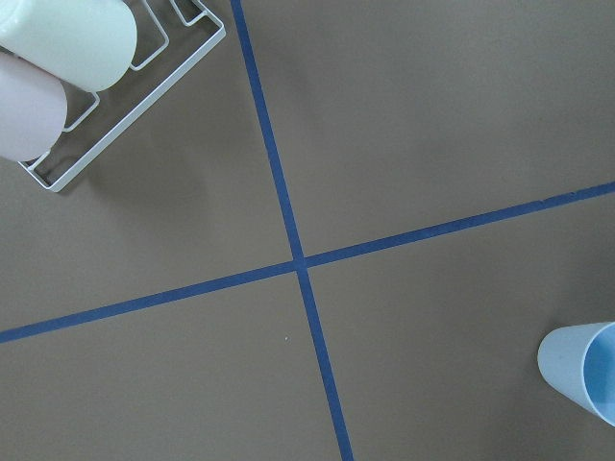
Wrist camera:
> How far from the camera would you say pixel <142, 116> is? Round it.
The depth is 43cm.
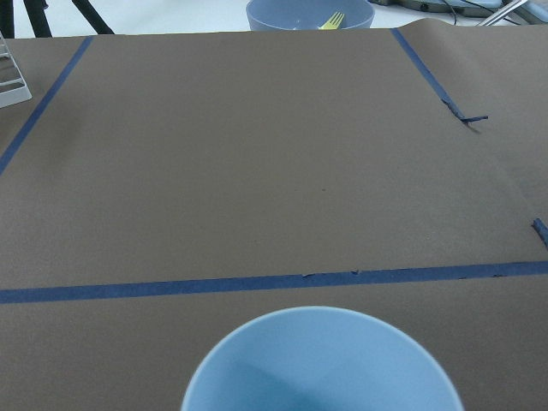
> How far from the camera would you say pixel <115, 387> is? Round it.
The depth is 20cm.
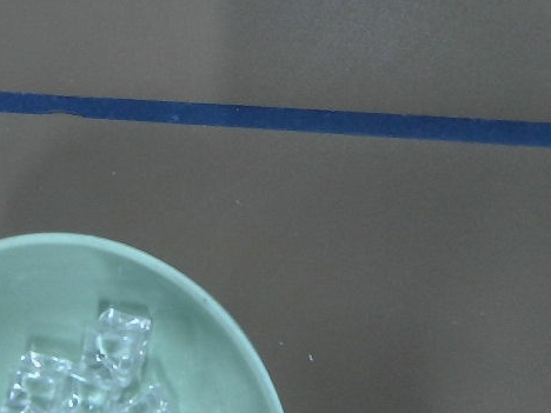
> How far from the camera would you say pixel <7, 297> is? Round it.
The depth is 19cm.
